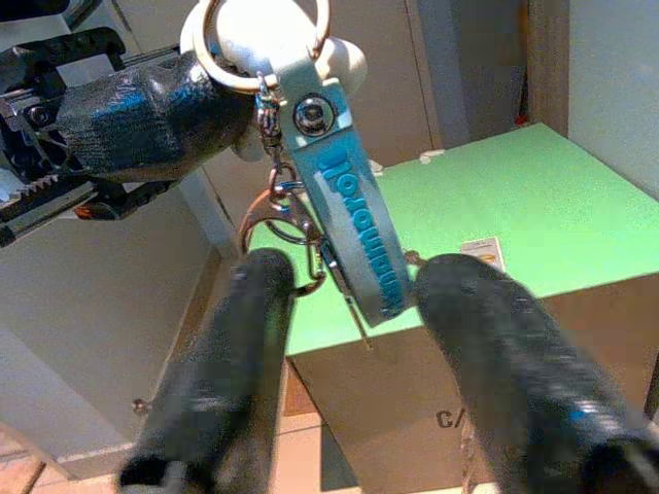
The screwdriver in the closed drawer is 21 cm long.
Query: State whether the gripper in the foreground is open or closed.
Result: The gripper is partly open, with its fingers on either side of an object.
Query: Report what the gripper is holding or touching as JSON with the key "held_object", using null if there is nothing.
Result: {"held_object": "blue keychain strap with raised lettering"}
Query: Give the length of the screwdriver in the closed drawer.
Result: The screwdriver in the closed drawer is 21 cm long.
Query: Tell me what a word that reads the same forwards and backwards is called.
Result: A word that reads the same forwards and backwards is called a palindrome.
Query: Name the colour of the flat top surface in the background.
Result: Light green
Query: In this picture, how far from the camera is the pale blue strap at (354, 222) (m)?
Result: 0.099 m
